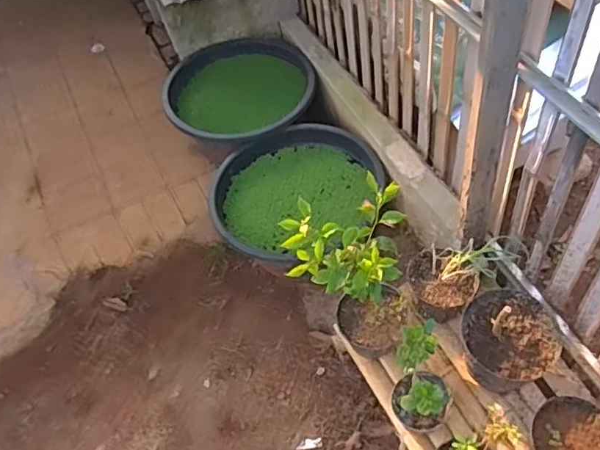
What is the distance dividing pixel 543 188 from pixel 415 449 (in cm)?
65.2

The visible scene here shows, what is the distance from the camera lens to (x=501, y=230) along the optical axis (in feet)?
4.634

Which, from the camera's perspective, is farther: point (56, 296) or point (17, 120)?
point (17, 120)

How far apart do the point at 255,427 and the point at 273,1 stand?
1592 mm

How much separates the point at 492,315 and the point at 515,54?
22.91 inches

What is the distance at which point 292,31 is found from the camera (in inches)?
88.54

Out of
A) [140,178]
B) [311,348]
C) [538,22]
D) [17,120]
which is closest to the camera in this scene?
[538,22]

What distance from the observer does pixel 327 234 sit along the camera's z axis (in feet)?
3.763

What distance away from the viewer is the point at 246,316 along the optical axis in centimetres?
179.1

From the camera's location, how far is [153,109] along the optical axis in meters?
2.377

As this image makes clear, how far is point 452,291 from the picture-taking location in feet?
4.246

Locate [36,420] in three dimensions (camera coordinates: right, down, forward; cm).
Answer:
(-74.4, 56.5, 170.0)

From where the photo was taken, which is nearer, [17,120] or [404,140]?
[404,140]

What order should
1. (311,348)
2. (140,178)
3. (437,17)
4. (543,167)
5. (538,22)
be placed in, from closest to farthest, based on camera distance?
(538,22)
(543,167)
(437,17)
(311,348)
(140,178)

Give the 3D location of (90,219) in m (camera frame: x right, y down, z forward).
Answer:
(-0.731, -0.020, 2.086)

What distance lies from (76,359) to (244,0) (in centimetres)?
142.3

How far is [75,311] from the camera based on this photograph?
1887mm

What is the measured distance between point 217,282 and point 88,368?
17.92 inches

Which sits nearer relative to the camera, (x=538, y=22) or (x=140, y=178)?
(x=538, y=22)

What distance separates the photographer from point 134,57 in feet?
8.738

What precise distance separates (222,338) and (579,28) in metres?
1.328

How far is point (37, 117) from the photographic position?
2455 millimetres

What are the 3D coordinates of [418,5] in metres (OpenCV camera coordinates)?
(0.308, -0.566, 1.367)
